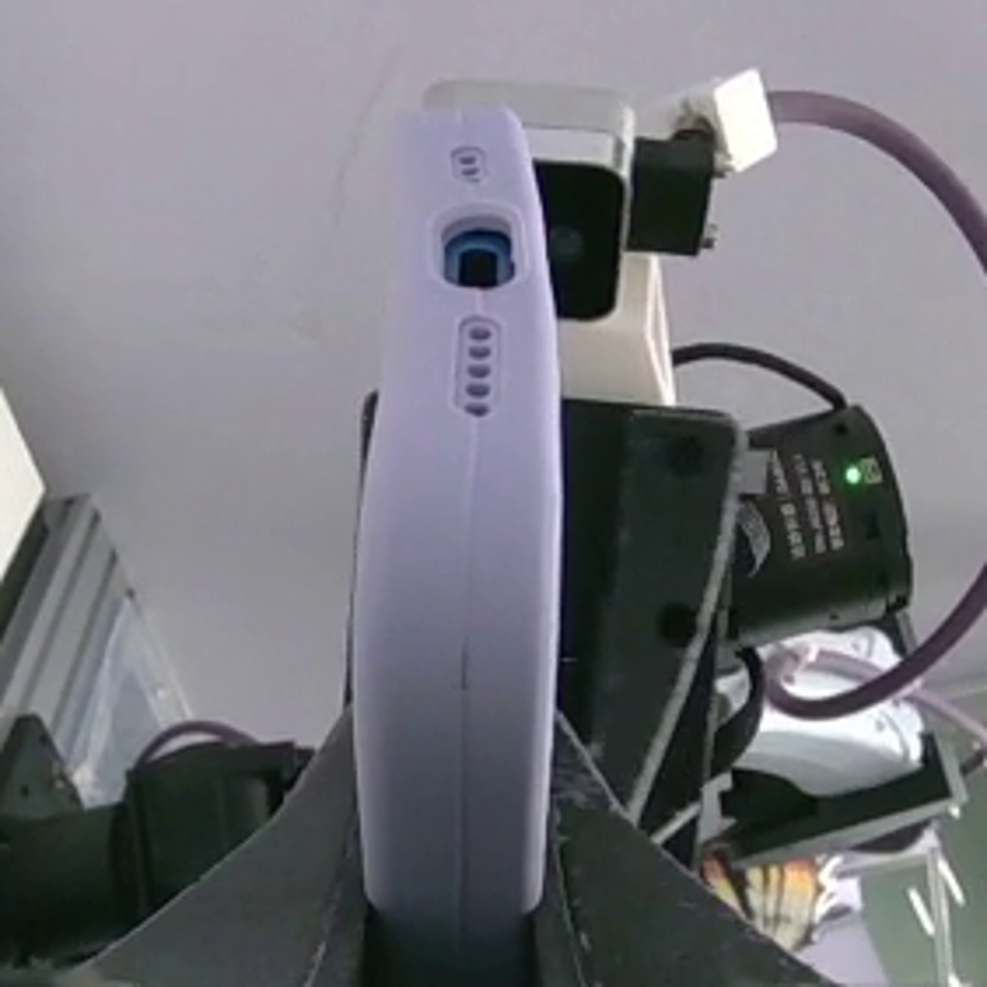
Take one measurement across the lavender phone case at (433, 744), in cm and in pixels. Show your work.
Real span ≈ 1.2 cm
Edge pixels: (354, 742), (546, 748)
Span in the image = √((546 − 354)² + (748 − 742)²) = 192 px
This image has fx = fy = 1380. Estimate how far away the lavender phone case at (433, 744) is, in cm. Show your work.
Depth = focal length × real span / span in the image = 1380 × 1.2 / 192 = 8.6 cm
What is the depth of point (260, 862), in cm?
9.8
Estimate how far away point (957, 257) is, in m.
0.796
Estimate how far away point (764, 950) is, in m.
0.083
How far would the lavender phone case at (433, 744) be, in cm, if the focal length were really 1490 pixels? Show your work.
Depth = focal length × real span / span in the image = 1490 × 1.2 / 192 = 9.3 cm
